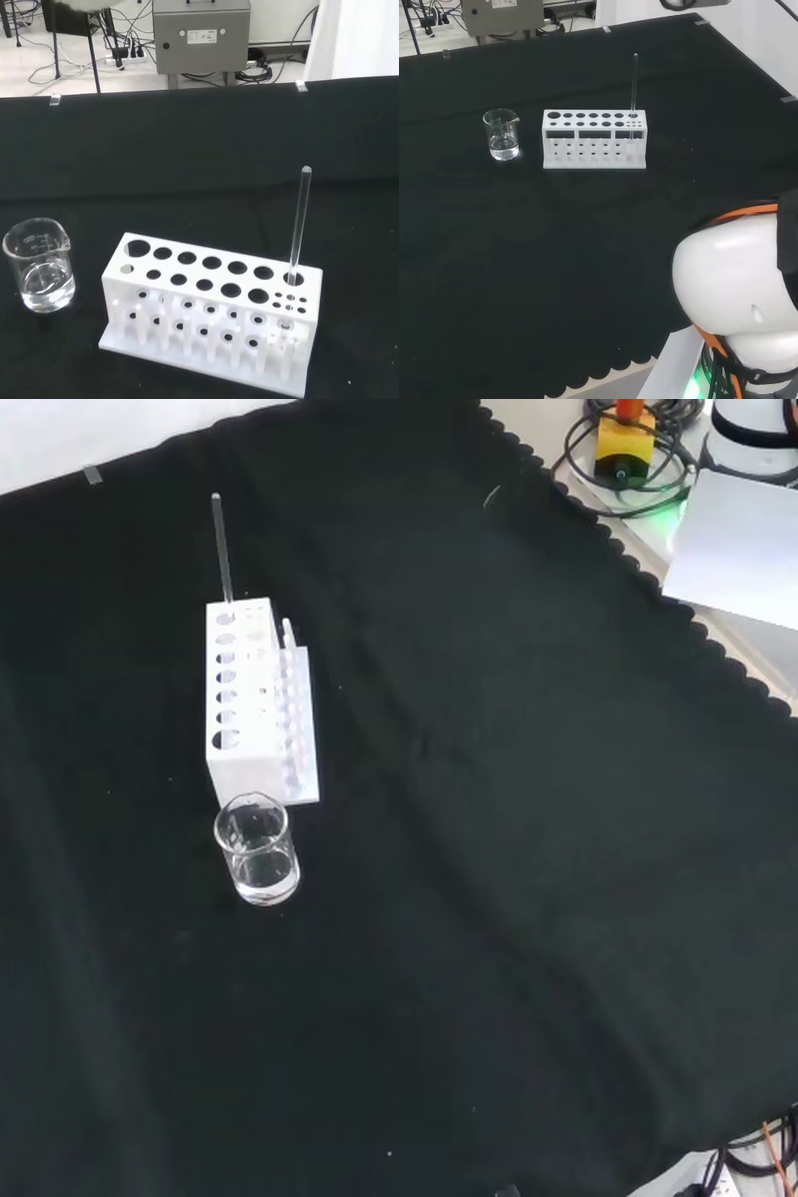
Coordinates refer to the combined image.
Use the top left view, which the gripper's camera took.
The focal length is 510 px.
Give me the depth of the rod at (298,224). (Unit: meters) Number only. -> 0.464
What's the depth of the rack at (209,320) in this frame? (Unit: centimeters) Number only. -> 54.8
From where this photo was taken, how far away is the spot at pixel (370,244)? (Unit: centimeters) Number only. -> 70.3
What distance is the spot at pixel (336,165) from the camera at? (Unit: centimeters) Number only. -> 84.0
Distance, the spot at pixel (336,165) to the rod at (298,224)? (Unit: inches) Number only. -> 16.0
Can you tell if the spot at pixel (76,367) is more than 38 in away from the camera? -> No.
